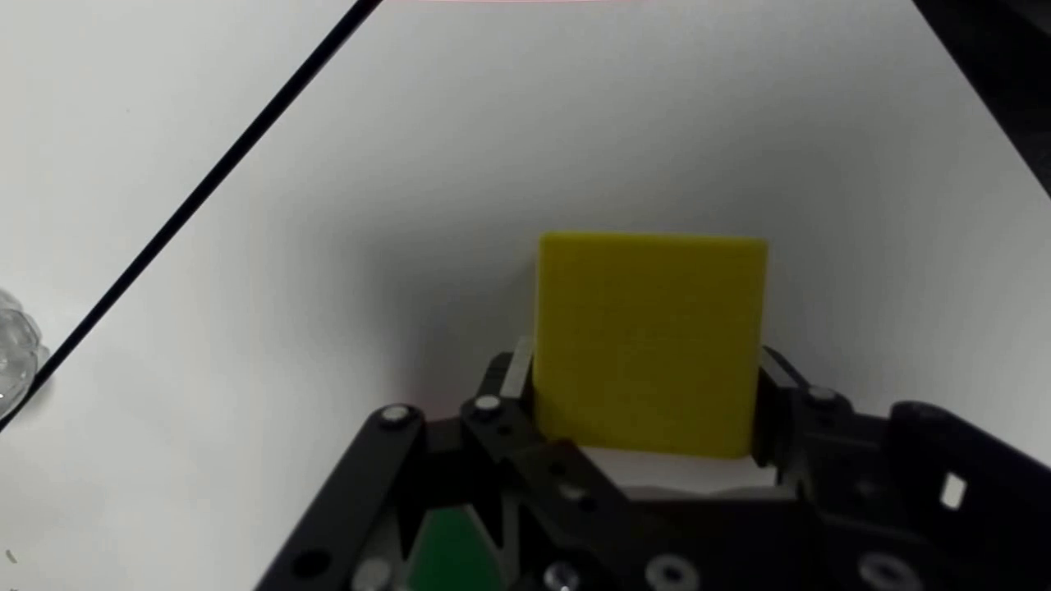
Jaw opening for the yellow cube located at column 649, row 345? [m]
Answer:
About 0.05m.
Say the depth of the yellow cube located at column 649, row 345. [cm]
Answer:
About 14cm.
